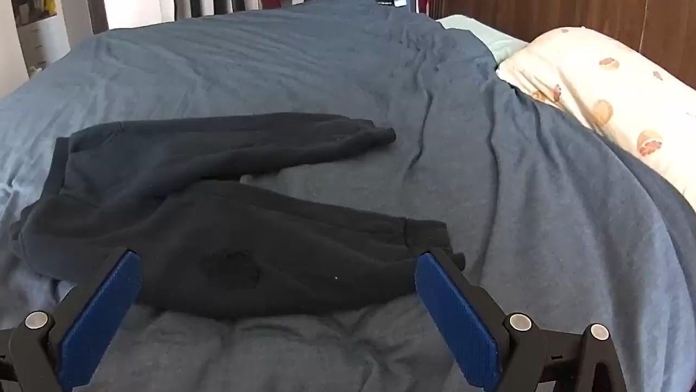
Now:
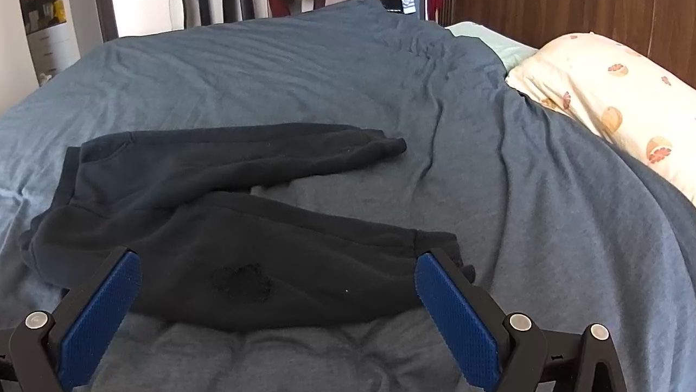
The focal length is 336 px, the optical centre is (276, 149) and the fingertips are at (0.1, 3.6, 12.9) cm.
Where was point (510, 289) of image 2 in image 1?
[502, 275]
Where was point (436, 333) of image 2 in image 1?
[432, 326]
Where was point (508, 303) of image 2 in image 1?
[501, 291]
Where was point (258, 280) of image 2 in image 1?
[247, 266]
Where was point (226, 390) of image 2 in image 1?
[216, 378]
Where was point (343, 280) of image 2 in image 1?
[333, 266]
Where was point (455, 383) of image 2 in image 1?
[448, 369]
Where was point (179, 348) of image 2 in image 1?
[169, 336]
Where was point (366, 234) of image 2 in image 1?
[356, 221]
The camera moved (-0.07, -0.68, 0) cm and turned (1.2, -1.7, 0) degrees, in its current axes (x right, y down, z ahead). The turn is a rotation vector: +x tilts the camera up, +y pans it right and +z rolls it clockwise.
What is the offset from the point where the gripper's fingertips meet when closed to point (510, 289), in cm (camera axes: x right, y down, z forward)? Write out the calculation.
In image 1: (502, 275)
Lens distortion: too large to triangulate
Depth by eye ≈ 24.3 cm
Right of the camera ≈ 22.4 cm
Down from the camera ≈ 13.4 cm
From the fingertips = (right, down, depth) - fingertips = (22.4, 13.4, 24.3) - (0.1, 3.6, 12.9) = (22.3, 9.8, 11.4) cm
Between the fingers? no
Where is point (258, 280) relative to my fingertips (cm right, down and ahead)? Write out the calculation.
In image 1: (247, 266)
Lens distortion: small
Corrected for the turn = (247, 266) rotated by (-1.2, 1.7, 0) degrees = (257, 274)
Shift in y = 274 - 280 = -6 px, too small to triangulate
Depth by eye ≈ 29.6 cm
Right of the camera ≈ -1.7 cm
Down from the camera ≈ 12.2 cm
From the fingertips = (right, down, depth) - fingertips = (-1.7, 12.2, 29.6) - (0.1, 3.6, 12.9) = (-1.8, 8.6, 16.7) cm
Between the fingers? no
